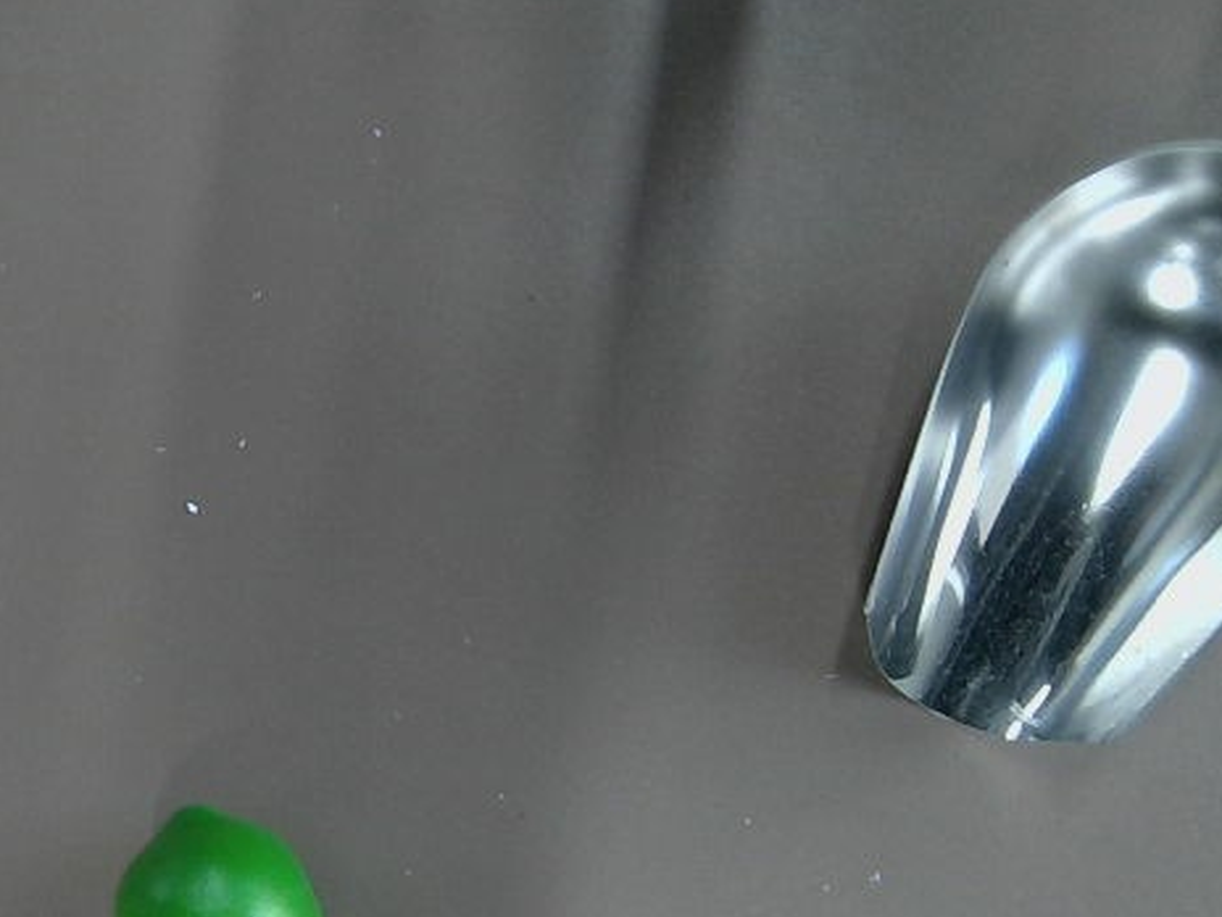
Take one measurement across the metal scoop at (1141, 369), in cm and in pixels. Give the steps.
Real size ~ 15.0 cm
Opposite edges: (1018, 739), (1216, 144)
Apparent size = sqrt((1216 - 1018)**2 + (739 - 144)**2) = 627 px
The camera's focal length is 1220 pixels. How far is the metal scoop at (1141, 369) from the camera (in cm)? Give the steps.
Depth = focal length * real size / apparent size = 1220 * 15.0 / 627 = 29.2 cm
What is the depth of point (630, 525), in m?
0.33
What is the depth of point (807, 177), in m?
0.33
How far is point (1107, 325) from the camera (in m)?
0.29
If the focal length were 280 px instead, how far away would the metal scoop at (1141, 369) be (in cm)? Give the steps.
Depth = focal length * real size / apparent size = 280 * 15.0 / 627 = 6.7 cm
